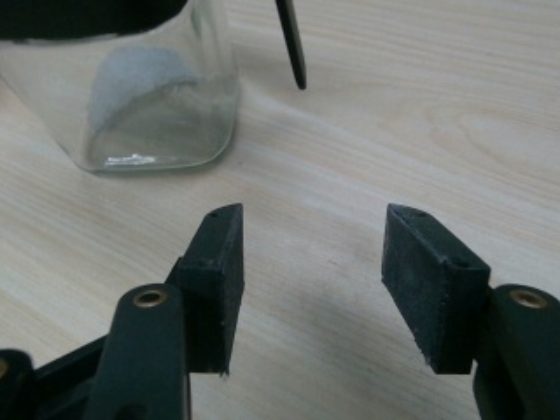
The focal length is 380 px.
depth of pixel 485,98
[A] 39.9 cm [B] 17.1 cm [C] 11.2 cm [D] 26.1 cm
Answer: [B] 17.1 cm
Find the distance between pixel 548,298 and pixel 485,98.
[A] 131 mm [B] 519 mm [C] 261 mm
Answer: [A] 131 mm
